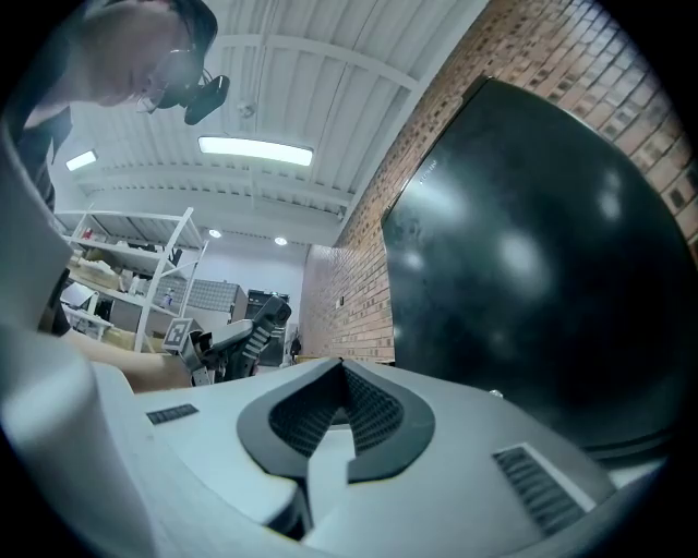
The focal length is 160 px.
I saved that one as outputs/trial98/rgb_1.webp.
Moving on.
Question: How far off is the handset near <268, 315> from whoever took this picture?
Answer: 0.27 m

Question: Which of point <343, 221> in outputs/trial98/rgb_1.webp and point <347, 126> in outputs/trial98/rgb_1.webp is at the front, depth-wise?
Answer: point <347, 126> in outputs/trial98/rgb_1.webp

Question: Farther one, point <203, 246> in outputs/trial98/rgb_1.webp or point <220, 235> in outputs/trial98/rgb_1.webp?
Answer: point <220, 235> in outputs/trial98/rgb_1.webp

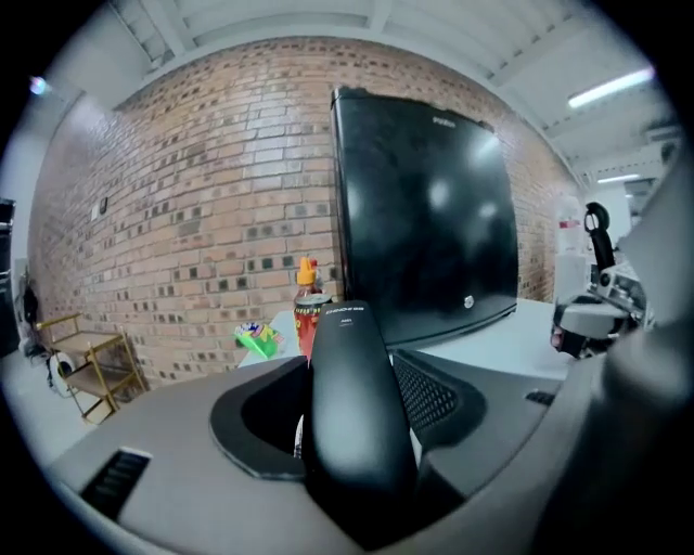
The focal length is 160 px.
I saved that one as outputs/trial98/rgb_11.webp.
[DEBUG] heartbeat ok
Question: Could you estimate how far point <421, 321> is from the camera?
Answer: 0.25 m

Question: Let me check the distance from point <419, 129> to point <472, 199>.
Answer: 0.16 m

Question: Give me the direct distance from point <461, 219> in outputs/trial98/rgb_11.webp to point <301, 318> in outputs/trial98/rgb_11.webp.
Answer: 0.31 m

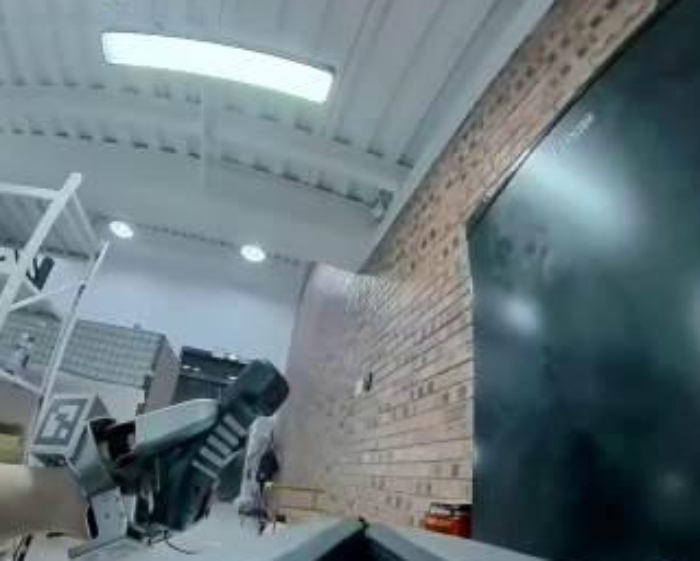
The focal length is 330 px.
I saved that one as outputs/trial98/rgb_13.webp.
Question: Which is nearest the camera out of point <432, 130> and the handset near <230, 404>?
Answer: the handset near <230, 404>

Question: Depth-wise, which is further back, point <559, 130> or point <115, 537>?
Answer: point <559, 130>

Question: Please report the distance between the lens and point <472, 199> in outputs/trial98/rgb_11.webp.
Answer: 0.24 m

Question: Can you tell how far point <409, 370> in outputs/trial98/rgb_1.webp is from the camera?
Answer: 0.25 m

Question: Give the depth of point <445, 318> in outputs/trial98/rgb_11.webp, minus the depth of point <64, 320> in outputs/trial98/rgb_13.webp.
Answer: -1.30 m

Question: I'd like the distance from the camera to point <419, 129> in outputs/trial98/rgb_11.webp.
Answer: 0.22 m

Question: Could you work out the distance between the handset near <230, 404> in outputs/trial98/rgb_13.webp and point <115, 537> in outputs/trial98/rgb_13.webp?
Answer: 0.15 m

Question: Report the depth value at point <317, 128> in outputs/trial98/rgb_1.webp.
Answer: 1.38 m

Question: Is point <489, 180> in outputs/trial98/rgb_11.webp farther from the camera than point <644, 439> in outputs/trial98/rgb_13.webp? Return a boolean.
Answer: true

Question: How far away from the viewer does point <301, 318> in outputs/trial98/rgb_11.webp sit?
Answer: 0.22 m

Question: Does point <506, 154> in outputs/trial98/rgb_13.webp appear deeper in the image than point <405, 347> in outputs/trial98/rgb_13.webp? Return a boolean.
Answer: false

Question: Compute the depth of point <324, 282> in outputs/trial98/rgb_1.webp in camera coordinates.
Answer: 2.79 m

